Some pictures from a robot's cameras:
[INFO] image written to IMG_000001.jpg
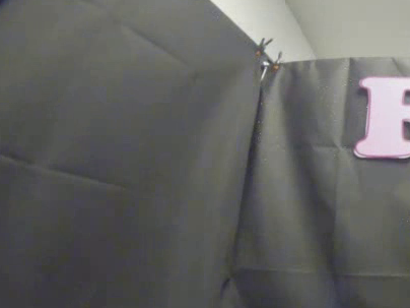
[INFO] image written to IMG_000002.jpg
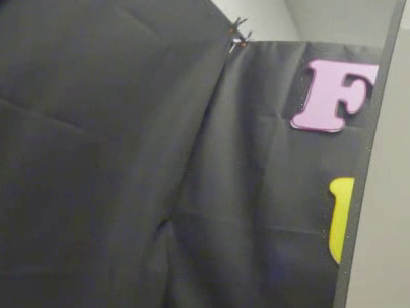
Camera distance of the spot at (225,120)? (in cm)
120.5
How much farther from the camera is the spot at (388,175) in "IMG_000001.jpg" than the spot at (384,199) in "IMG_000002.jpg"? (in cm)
41.3
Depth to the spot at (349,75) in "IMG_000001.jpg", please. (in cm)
103.7
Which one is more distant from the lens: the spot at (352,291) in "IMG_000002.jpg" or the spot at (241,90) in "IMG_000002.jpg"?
spot at (241,90) in "IMG_000002.jpg"
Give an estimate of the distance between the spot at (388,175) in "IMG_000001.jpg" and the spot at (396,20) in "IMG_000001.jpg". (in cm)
200.4
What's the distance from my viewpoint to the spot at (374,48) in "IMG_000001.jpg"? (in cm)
246.2
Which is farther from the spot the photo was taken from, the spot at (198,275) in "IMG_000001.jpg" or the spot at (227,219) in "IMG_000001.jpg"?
spot at (227,219) in "IMG_000001.jpg"
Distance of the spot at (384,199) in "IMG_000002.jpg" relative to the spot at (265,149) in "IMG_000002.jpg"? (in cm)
72.2
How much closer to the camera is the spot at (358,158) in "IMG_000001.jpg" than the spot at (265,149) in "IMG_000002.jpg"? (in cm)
22.9
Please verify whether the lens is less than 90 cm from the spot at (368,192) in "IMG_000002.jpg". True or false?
true
